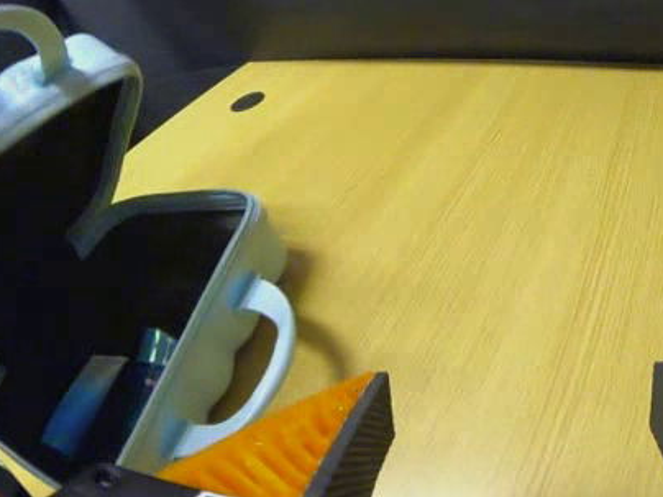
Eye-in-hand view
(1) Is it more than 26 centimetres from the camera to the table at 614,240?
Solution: Yep
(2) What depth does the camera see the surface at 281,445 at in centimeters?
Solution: 11.9
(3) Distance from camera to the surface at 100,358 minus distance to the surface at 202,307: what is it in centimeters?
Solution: 9.6
